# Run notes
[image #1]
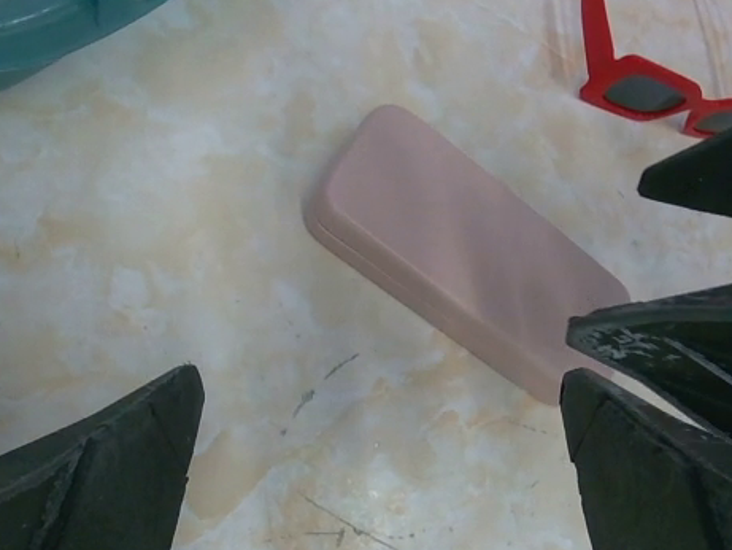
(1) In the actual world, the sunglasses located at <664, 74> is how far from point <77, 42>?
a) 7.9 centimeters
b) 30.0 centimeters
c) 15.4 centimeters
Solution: b)
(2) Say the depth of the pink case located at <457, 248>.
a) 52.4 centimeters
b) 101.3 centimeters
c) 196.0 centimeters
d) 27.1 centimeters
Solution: d)
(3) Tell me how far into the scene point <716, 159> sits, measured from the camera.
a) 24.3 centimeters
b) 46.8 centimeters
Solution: a)
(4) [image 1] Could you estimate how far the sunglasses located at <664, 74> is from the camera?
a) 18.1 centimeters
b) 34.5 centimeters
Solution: b)
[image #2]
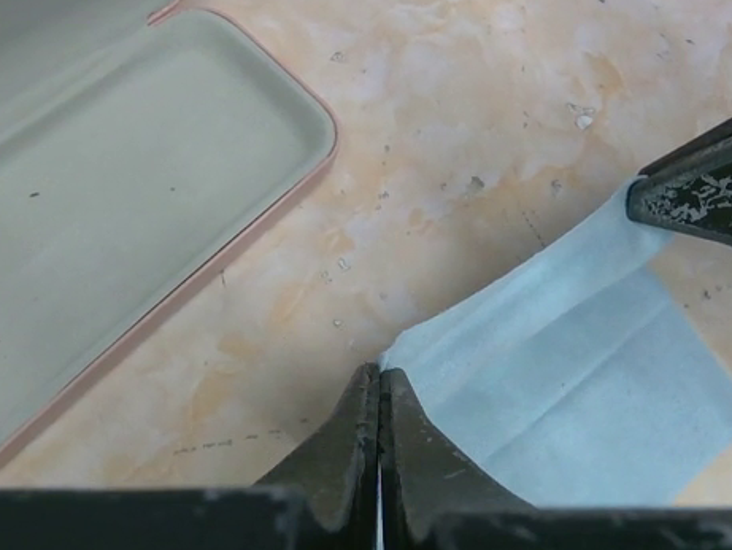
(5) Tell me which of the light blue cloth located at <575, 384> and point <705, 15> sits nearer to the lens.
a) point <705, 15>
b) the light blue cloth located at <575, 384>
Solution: b)
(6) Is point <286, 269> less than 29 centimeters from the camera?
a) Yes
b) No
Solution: a)
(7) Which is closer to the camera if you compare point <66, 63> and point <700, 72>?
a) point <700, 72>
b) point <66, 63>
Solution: b)
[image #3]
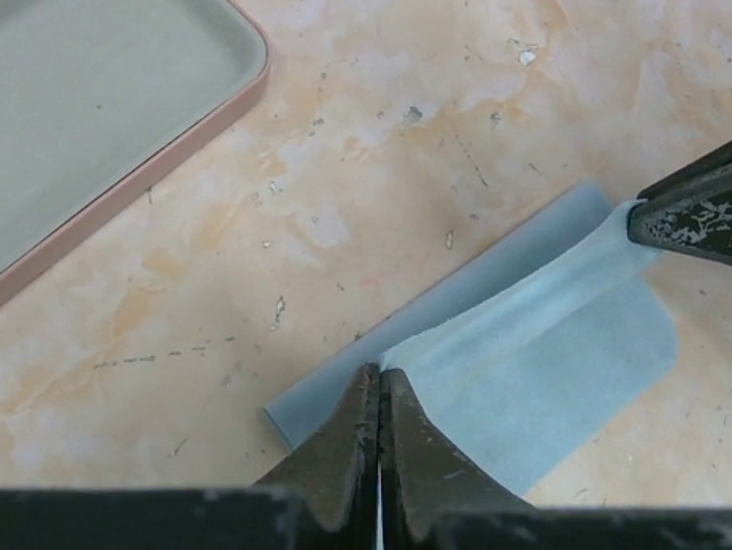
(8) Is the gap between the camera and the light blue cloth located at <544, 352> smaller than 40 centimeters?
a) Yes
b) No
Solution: a)
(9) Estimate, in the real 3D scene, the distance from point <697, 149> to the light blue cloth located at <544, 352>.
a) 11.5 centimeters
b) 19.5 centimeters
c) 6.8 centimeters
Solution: a)
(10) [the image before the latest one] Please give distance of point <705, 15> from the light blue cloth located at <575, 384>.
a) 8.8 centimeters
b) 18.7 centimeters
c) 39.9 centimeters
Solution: b)
